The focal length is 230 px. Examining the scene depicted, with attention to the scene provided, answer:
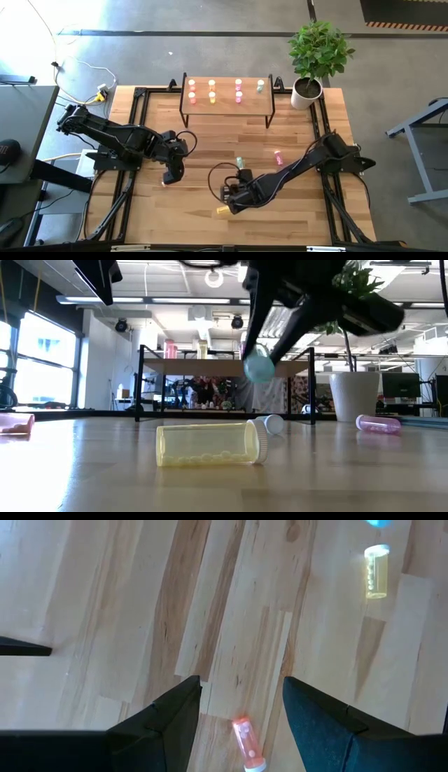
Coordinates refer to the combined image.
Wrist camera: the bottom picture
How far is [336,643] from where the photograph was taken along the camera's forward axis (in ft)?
0.98

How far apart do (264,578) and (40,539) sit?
29.7cm

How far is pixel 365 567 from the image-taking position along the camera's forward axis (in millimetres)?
304

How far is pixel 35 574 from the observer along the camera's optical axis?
0.29 metres

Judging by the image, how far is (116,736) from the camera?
1.42 inches

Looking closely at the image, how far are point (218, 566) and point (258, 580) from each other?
2.19 inches

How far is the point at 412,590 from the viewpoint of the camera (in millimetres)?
304

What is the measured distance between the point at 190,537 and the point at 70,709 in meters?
0.27

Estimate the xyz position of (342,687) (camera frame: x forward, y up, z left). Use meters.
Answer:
(0.297, -0.052, -0.153)

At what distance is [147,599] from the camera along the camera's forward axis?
29.4cm

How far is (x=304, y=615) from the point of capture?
0.981 ft

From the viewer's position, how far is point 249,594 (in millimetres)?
298

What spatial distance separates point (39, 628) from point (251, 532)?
11.88 inches

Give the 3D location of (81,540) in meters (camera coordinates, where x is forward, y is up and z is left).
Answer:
(0.294, 0.141, 0.189)

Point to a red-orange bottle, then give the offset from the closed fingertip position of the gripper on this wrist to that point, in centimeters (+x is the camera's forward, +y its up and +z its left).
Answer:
(247,744), offset (17.8, -10.4, -1.9)
